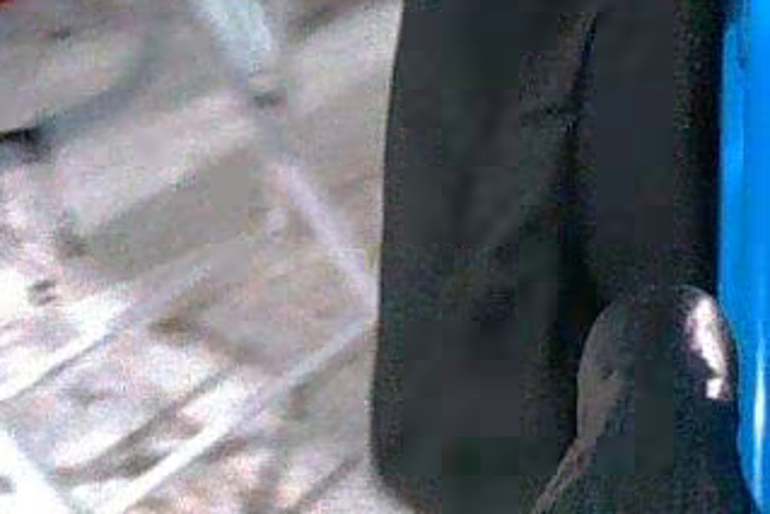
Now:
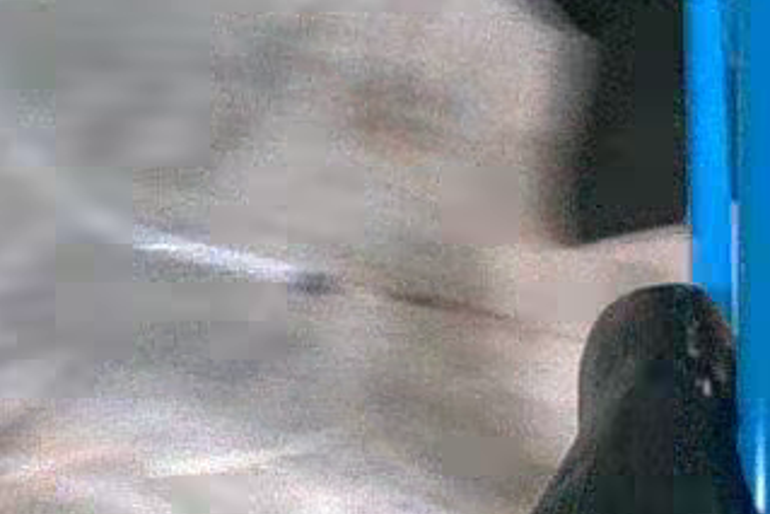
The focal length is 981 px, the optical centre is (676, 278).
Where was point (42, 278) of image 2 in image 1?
[336, 370]
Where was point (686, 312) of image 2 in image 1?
on the gripper
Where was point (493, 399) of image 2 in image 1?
out of view
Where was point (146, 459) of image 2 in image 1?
out of view
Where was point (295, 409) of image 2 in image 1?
out of view
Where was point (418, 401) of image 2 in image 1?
out of view
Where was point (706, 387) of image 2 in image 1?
on the gripper
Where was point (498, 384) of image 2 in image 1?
out of view
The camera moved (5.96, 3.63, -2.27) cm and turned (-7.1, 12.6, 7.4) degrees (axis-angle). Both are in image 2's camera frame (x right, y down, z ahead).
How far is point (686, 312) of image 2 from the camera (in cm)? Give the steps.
Same point in image 1: it moves with the camera, so can't triangulate
Depth by eye ≈ 7.9 cm
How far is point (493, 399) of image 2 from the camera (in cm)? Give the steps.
Same point in image 1: out of view, so can't triangulate
Depth by eye ≈ 97.8 cm
